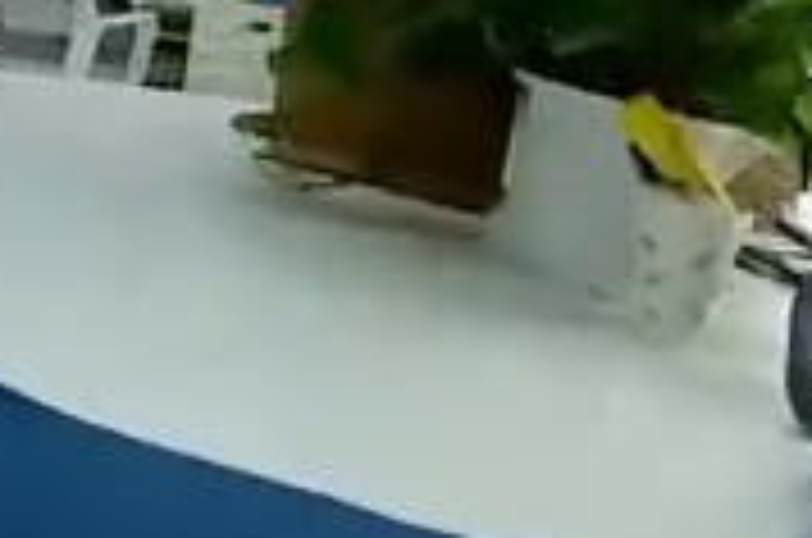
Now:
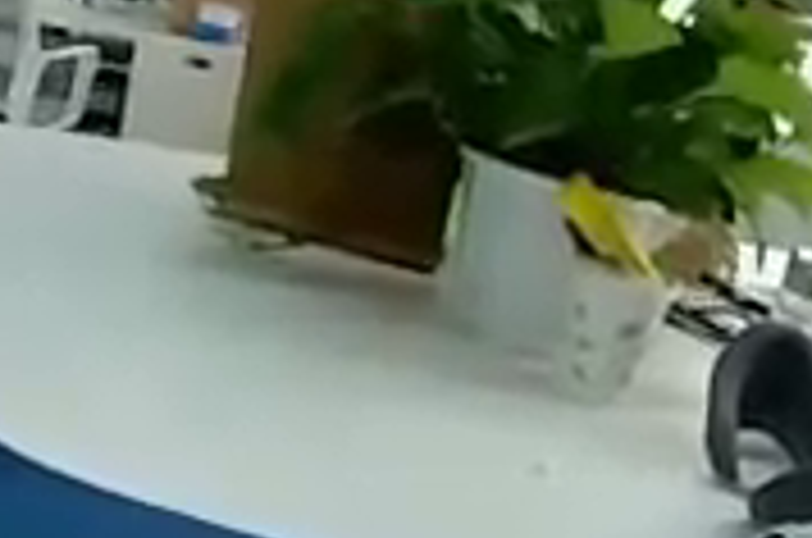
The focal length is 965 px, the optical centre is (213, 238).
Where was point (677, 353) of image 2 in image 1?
[750, 296]
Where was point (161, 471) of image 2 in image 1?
[173, 410]
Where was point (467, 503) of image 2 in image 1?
[521, 448]
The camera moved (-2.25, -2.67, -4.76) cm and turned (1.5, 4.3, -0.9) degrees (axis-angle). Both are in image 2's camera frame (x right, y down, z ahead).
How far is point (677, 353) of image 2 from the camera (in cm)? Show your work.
In image 1: (750, 296)
Lens distortion: too large to triangulate
Estimated depth ≈ 71.9 cm
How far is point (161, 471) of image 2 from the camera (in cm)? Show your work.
In image 1: (173, 410)
Lens distortion: small
With the camera's turn undone = (173, 410) rotated by (-1.5, -4.3, 0.9) degrees = (97, 436)
Parallax in x = 97 − 161 = -64 px
Pixels from centre = 97 − 213 = -116 px
Depth = (focal length × move right − pixels from centre × move ahead) ÷ parallax = (965 × (-2.25) − (-116) × (-4.76)) ÷ (-64) = (-2171.25 − 552.16) ÷ (-64) = -2723.41 ÷ (-64) = 42.6 cm
